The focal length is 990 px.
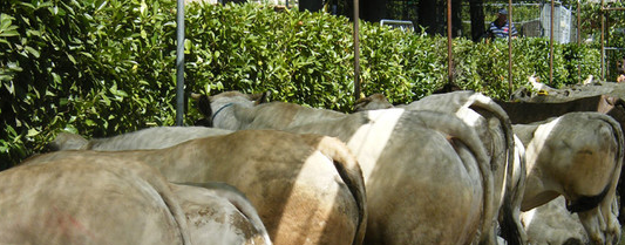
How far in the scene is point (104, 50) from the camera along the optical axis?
714 centimetres

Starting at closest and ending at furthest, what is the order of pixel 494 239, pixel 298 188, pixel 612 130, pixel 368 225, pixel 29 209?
pixel 29 209 → pixel 298 188 → pixel 368 225 → pixel 494 239 → pixel 612 130

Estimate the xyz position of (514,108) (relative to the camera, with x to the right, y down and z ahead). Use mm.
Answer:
(2649, -185, 12947)

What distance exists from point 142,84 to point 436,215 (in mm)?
3211

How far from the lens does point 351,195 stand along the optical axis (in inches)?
204

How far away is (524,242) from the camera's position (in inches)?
343

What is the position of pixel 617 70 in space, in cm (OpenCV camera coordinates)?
(1054, -179, 3401)

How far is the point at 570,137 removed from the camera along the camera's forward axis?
9.81 m

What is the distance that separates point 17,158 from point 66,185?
9.05ft

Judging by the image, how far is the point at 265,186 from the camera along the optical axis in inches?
197

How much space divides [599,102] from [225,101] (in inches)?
231

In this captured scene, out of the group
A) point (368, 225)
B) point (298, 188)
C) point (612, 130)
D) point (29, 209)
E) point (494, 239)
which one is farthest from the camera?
point (612, 130)

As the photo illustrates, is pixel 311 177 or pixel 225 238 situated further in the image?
pixel 311 177

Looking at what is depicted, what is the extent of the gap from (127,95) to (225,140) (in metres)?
2.41

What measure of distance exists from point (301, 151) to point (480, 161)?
1.86 metres

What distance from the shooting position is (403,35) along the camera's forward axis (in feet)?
48.9

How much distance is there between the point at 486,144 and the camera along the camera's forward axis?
7164 mm

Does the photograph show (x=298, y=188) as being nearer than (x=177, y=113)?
Yes

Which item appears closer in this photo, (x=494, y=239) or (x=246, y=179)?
(x=246, y=179)

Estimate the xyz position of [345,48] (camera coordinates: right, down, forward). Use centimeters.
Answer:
(41, -92, 1227)

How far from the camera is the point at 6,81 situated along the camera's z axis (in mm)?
5886

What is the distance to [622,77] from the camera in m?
30.0

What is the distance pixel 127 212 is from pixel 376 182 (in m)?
2.59
